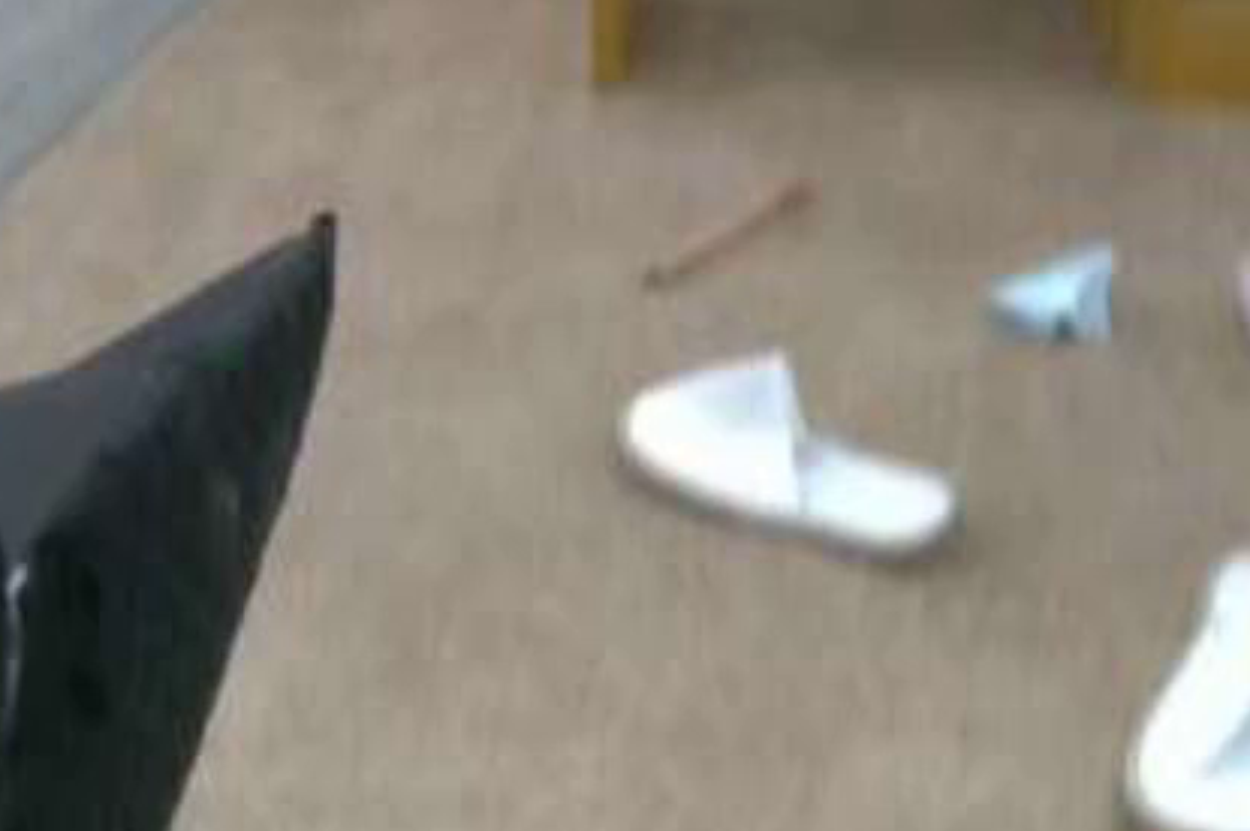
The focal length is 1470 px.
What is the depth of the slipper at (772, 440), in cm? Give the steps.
Physical size ≈ 23.3 cm
Edges: (637, 395), (954, 501)
Apparent size = sqrt((954 - 637)^2 + (501 - 395)^2) = 334 px
Depth = focal length * physical size / apparent size = 1470 * 23.3 / 334 = 102.5 cm
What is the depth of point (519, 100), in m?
1.604
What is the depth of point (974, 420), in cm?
112.1
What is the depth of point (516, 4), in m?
1.875
